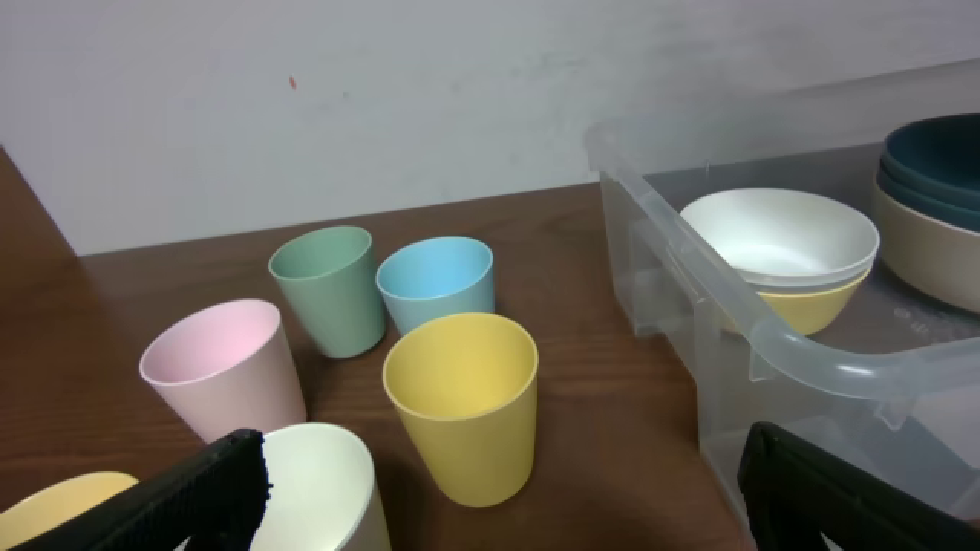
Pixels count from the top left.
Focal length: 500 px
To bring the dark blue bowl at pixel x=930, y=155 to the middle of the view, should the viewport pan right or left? right
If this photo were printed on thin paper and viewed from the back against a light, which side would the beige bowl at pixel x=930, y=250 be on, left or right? left
